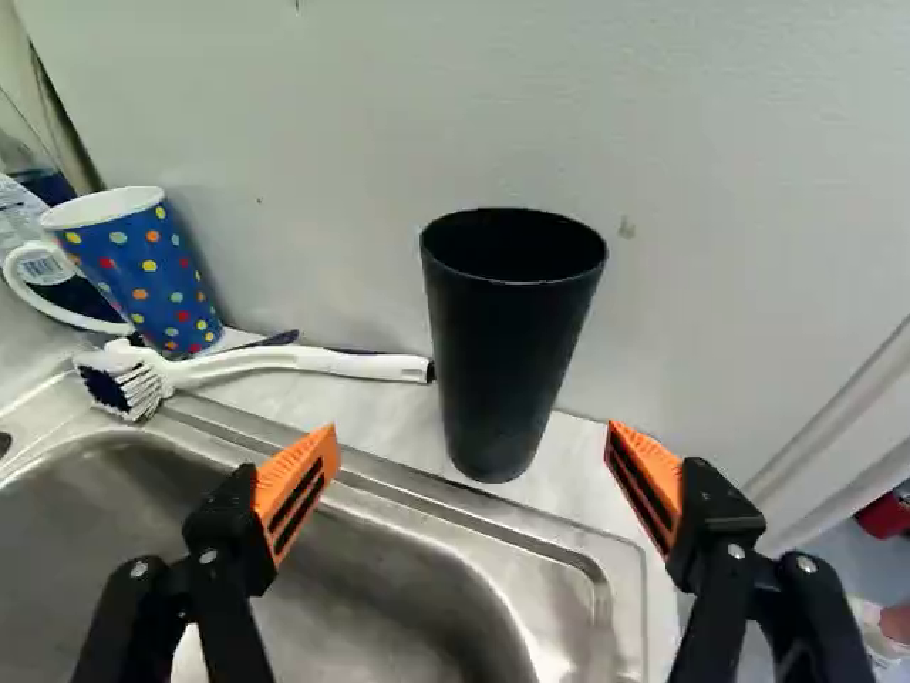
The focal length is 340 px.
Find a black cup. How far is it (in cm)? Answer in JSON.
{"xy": [509, 366], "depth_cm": 16.1}
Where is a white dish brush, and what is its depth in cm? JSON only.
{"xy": [128, 377], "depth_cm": 25.8}
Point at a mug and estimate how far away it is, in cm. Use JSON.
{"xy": [121, 235], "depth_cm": 25.5}
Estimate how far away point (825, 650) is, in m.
0.077
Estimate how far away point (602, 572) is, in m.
0.205
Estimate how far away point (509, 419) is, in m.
0.190
